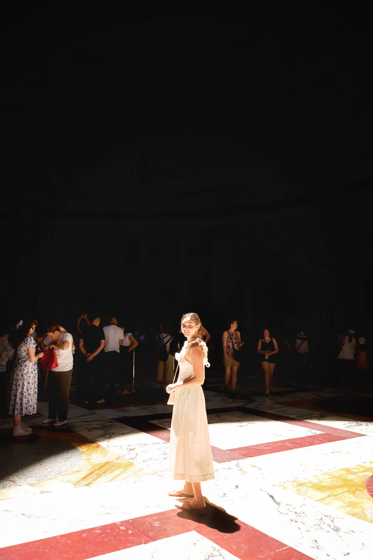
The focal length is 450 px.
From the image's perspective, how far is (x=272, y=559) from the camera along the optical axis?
10.8 feet

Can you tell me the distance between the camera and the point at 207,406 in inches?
367

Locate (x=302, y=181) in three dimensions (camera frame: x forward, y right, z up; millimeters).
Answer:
(17578, 4579, 3884)

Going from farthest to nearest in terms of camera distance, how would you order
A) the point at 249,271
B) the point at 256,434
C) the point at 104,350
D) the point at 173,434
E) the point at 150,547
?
1. the point at 249,271
2. the point at 104,350
3. the point at 256,434
4. the point at 173,434
5. the point at 150,547

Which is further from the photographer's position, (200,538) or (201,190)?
(201,190)

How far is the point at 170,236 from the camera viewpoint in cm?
2083

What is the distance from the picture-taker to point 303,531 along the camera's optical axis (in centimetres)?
373

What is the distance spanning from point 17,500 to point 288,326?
15151 mm

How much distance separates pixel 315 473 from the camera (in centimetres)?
522

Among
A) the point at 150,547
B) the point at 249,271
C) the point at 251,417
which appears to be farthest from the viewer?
the point at 249,271

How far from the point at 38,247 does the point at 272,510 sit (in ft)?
57.0

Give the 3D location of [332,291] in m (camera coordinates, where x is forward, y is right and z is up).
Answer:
(17.70, 5.80, -0.46)

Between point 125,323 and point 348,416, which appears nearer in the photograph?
point 348,416

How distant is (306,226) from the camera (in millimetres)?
18281

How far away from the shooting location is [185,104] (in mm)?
20484

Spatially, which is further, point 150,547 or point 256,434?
point 256,434

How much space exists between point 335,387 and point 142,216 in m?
11.8

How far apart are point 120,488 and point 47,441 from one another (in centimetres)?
221

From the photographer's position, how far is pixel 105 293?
2047 centimetres

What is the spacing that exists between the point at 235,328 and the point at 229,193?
33.8 feet

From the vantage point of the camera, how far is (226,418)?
27.1 feet

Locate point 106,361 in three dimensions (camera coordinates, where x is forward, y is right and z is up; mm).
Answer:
(10000, -1796, -1817)

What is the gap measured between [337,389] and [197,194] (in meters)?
11.1
